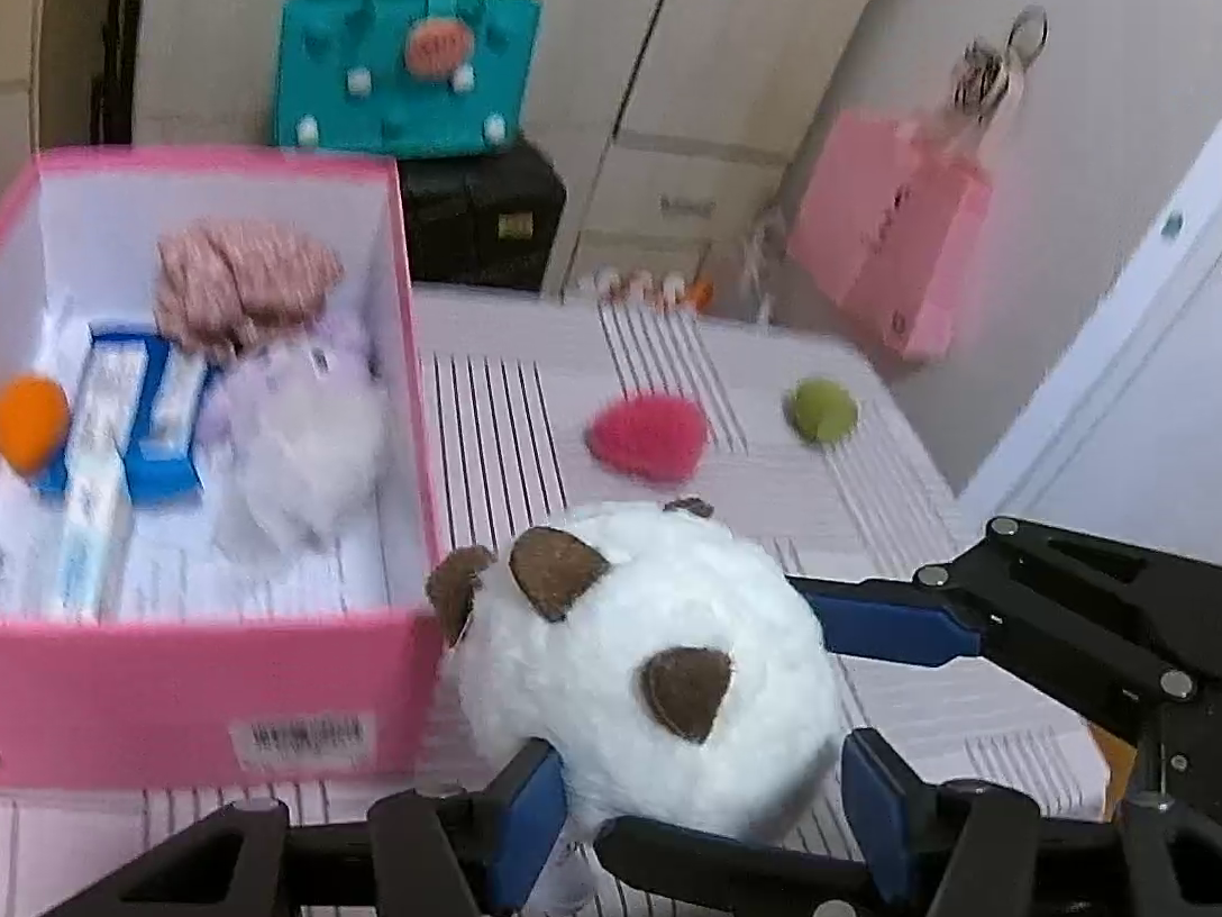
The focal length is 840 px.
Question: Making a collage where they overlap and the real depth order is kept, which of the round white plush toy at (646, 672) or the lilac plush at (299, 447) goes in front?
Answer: the round white plush toy

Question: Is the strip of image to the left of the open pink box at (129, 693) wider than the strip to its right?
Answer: no

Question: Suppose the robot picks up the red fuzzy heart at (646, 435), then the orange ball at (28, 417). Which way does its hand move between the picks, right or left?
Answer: left

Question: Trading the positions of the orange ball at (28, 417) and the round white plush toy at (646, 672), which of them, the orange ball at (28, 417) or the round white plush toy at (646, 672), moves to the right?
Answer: the orange ball

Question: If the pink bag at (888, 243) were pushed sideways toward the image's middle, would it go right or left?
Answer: left

